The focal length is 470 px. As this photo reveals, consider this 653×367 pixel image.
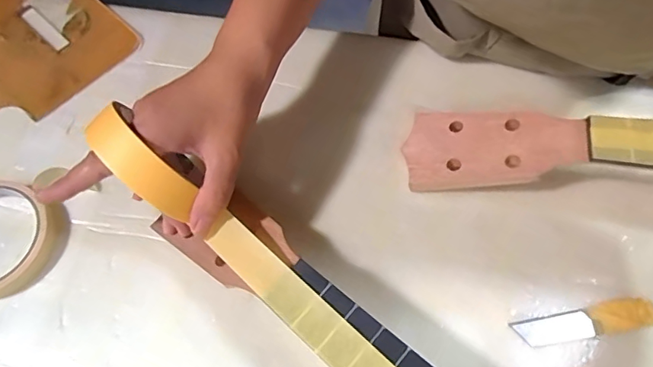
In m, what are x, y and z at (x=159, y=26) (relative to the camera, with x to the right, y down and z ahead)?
(-0.157, -0.147, 0.443)

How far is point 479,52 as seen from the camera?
0.40 meters

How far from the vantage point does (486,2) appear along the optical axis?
25.2 centimetres

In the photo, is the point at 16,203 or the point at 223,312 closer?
the point at 223,312

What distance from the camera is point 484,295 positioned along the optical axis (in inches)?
13.19

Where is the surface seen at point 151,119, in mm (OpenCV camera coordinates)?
(-104, -38, 279)

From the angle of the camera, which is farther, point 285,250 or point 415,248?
point 415,248

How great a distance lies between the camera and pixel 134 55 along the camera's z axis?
429 millimetres

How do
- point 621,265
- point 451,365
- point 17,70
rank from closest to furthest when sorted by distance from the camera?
point 451,365, point 621,265, point 17,70

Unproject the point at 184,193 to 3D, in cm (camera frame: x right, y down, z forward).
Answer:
(-8.9, 0.7, 29.5)

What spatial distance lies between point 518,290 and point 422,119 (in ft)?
0.48

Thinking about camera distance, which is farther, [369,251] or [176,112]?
[369,251]

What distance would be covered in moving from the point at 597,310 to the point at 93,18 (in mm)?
489

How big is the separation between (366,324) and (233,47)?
0.625 ft

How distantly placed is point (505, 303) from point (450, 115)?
0.481 feet

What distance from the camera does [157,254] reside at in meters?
0.35

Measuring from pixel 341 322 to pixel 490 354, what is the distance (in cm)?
11.7

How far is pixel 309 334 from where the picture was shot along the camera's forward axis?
0.882 feet

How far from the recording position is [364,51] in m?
0.44

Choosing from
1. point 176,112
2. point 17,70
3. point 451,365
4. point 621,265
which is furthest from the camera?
point 17,70

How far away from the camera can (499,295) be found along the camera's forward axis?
1.100 ft

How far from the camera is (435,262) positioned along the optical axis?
346 millimetres

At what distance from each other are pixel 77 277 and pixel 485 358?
294 millimetres
